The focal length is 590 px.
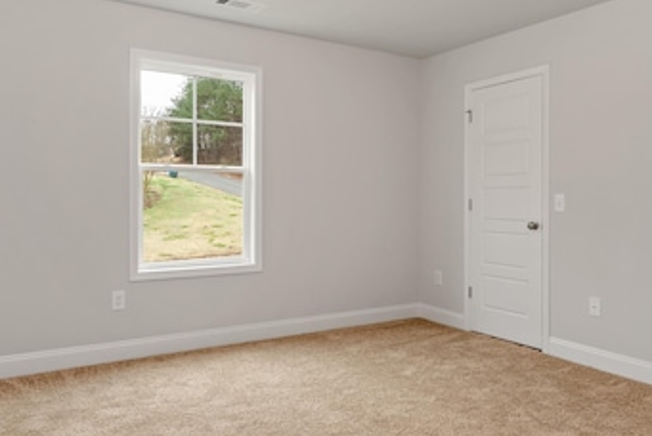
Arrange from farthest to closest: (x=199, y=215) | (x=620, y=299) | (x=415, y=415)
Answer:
(x=199, y=215) → (x=620, y=299) → (x=415, y=415)

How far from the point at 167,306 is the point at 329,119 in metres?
2.07

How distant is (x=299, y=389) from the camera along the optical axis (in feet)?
11.9

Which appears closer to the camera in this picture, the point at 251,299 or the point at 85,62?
the point at 85,62

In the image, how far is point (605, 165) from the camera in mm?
3979

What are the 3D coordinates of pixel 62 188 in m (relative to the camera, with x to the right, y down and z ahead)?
(-1.76, -0.20, 3.96)

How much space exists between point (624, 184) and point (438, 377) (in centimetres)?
177

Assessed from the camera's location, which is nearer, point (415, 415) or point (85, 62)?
point (415, 415)

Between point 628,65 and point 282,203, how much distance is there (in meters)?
2.74

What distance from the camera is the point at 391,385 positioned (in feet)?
12.1

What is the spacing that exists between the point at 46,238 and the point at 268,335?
1.84m

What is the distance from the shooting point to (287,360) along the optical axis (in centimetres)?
424

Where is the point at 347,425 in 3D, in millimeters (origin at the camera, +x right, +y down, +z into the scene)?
(111, 1061, 3073)

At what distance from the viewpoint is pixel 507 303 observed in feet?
15.6

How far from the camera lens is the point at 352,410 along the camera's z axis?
10.8 ft

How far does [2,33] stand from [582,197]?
13.2ft

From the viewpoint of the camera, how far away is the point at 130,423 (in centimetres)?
310

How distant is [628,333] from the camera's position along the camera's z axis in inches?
152

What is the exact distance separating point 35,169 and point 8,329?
104 centimetres

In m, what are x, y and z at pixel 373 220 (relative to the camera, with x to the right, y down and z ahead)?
(0.44, 0.02, 5.40)

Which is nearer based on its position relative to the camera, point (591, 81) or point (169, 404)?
point (169, 404)

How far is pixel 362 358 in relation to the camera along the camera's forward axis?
4.28 metres

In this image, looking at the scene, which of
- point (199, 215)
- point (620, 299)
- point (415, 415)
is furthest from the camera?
point (199, 215)
